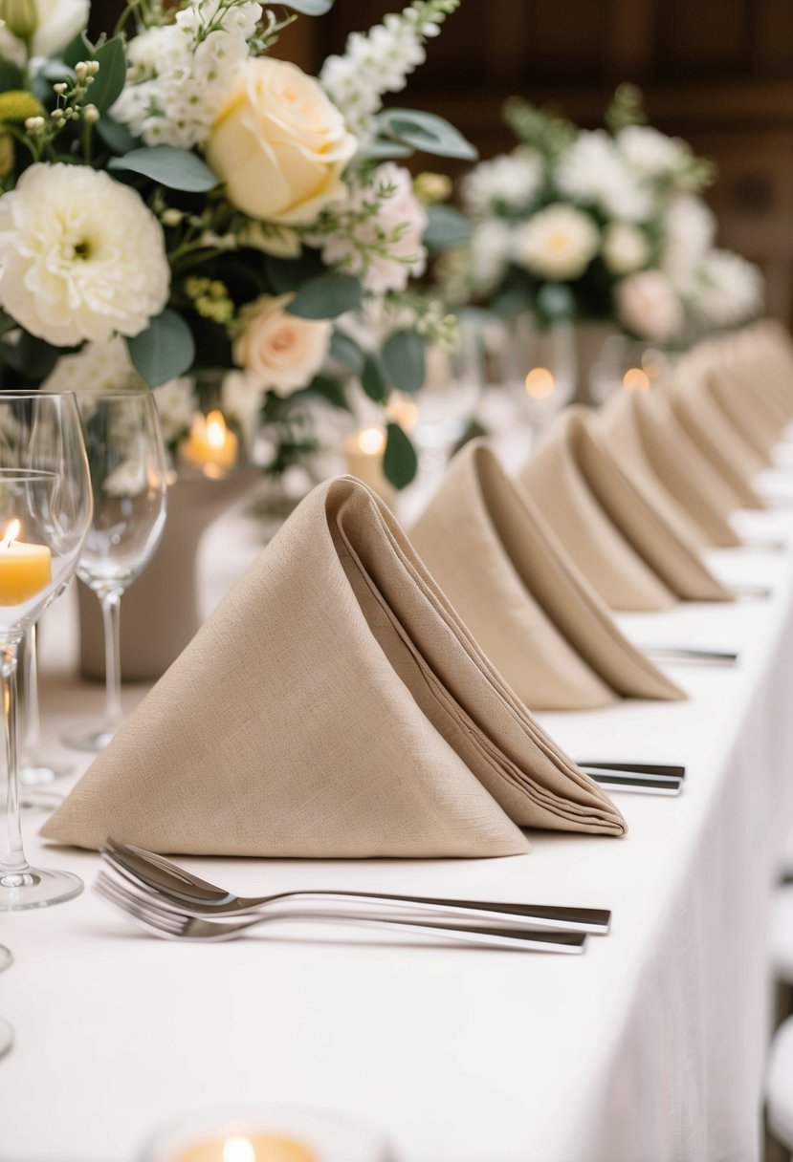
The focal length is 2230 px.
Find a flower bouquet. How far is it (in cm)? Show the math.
Pixel: (600, 229)
Opposite edges: (460, 187), (759, 280)
Apparent span = sqrt((759 - 460)^2 + (280 - 187)^2) = 313 px
Physical span: about 37.6 cm
Distance from the camera = focal length * physical span / apparent span = 2230 * 37.6 / 313 = 267.9 cm
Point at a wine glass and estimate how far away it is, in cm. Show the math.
Pixel: (120, 521)
Opposite edges: (102, 747), (130, 392)
Apparent span = sqrt((130 - 102)^2 + (747 - 392)^2) = 356 px
Physical span: about 17.1 cm
Distance from the camera = focal length * physical span / apparent span = 2230 * 17.1 / 356 = 107.1 cm
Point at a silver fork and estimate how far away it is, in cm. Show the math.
Pixel: (299, 902)
Opposite edges: (103, 856), (609, 923)
Apparent span = sqrt((609 - 103)^2 + (923 - 856)^2) = 510 px
Physical span: about 20.4 cm
Distance from the camera = focal length * physical span / apparent span = 2230 * 20.4 / 510 = 89.2 cm
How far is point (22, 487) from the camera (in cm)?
91.0
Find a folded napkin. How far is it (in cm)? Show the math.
Pixel: (330, 719)
Opposite edges: (121, 727), (526, 714)
Apparent span = sqrt((526 - 121)^2 + (727 - 714)^2) = 405 px
Physical span: about 17.3 cm
Distance from the camera = focal length * physical span / apparent span = 2230 * 17.3 / 405 = 95.3 cm
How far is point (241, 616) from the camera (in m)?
0.96
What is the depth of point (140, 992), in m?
0.85
